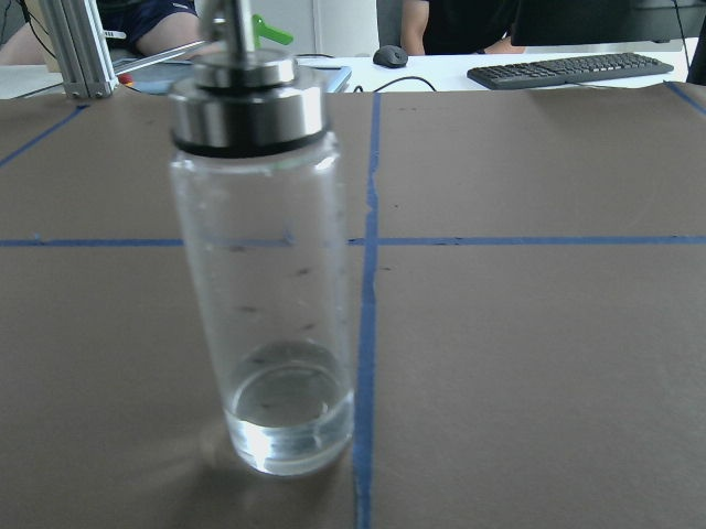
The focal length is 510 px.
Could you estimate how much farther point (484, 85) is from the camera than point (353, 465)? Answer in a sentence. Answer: The extra depth of point (484, 85) over point (353, 465) is 85.4 cm.
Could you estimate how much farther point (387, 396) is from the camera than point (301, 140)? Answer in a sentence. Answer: The extra depth of point (387, 396) over point (301, 140) is 10.2 cm.
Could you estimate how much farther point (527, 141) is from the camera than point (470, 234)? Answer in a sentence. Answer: The extra depth of point (527, 141) over point (470, 234) is 15.8 cm.
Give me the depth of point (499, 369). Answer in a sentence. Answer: The distance between the lens and point (499, 369) is 28.2 cm.
